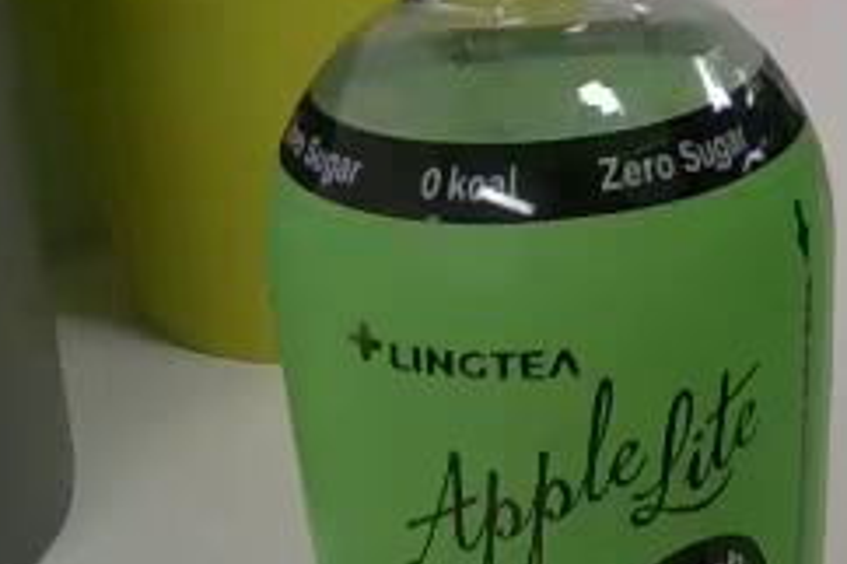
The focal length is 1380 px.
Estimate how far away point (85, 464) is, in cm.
39.9
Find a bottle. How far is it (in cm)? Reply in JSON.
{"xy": [554, 292], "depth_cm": 12.6}
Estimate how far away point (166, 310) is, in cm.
45.2
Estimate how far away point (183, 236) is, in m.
0.42
